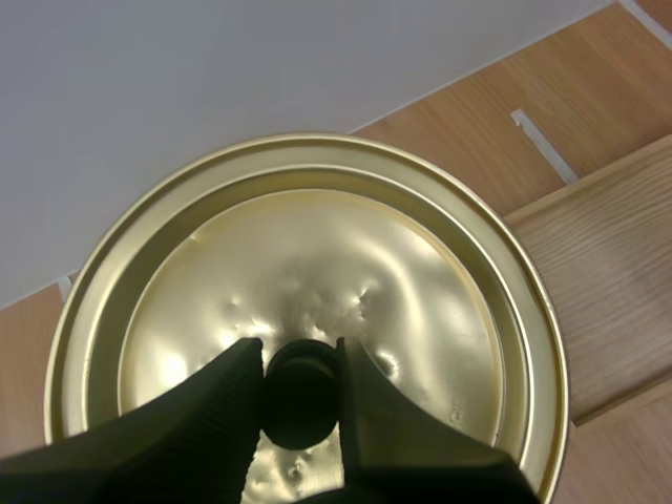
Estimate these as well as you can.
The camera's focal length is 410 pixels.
The distance between the lens and the surface at <554, 24> is 396mm.
Seen from the camera, of the surface at <541, 187> and the surface at <160, 22> the further one is the surface at <541, 187>.
The camera is separated from the surface at <41, 201> by 293mm.
Between the surface at <340, 62> and the surface at <339, 209>, the one closer to the camera is the surface at <339, 209>.
